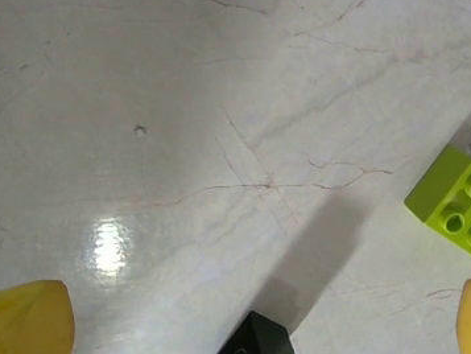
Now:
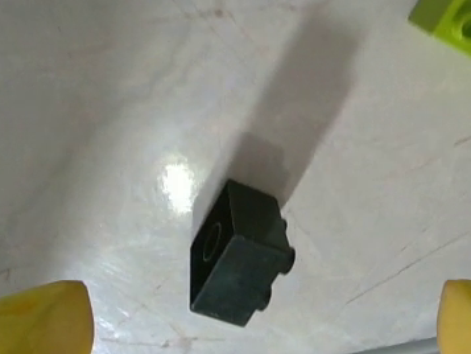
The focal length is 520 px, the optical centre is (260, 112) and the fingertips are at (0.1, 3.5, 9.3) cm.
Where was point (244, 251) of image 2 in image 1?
out of view
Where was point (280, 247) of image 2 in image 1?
out of view
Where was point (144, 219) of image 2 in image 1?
[176, 339]
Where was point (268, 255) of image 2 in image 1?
out of view
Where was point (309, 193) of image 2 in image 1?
[311, 325]
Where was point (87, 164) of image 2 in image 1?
[141, 290]
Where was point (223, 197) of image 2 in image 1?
[246, 326]
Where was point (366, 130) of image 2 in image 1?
[362, 280]
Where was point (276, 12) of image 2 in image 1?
[310, 189]
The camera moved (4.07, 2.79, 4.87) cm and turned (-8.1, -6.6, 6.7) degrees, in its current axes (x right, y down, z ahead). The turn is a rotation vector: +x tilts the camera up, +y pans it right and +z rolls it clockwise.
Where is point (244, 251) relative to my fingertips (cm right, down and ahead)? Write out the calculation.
Match in image 1: out of view, so can't triangulate
Estimated depth ~ 15.3 cm
Right of the camera = (x - centre x) * depth / focal length = (244 - 260) * 15.3 / 520 = -0.5 cm
Down from the camera = (y - centre y) * depth / focal length = (251 - 112) * 15.3 / 520 = 4.1 cm
From the fingertips = (right, down, depth) - fingertips = (-0.5, 4.1, 15.3) - (0.1, 3.5, 9.3) = (-0.6, 0.6, 6.0) cm
Between the fingers? no
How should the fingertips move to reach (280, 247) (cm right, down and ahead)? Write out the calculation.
Match in image 1: out of view, so can't triangulate
Estimated depth ~ 15.6 cm
Right of the camera = (x - centre x) * depth / focal length = (280 - 260) * 15.6 / 520 = 0.6 cm
Down from the camera = (y - centre y) * depth / focal length = (247 - 112) * 15.6 / 520 = 4.0 cm
From the fingertips = (right, down, depth) - fingertips = (0.6, 4.0, 15.6) - (0.1, 3.5, 9.3) = (0.5, 0.5, 6.3) cm
Between the fingers? no
